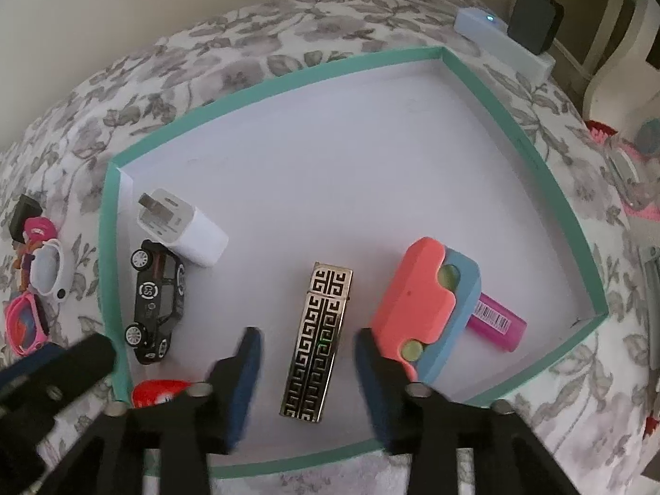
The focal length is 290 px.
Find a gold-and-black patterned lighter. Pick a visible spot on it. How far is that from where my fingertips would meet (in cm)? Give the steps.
Where the fingertips would meet: pixel (308, 339), depth ≈ 12.9 cm
Gold-and-black patterned lighter: pixel (317, 342), depth ≈ 13.8 cm
Ahead = object depth - fingertip depth = 13.8 - 12.9 = 0.9 cm
Right of the fingertips ≈ 0.5 cm
Down from the fingertips ≈ 0.4 cm
Distance = √(ahead² + right² + down²) = √(0.9² + 0.5² + 0.4²) = 1.1 cm
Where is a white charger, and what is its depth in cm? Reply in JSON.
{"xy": [187, 228], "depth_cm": 13.8}
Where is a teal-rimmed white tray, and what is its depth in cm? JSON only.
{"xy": [112, 228], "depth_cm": 17.9}
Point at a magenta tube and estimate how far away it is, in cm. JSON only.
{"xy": [496, 320], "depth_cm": 12.7}
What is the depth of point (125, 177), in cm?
20.5
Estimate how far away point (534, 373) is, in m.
0.106
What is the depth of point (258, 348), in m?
0.111
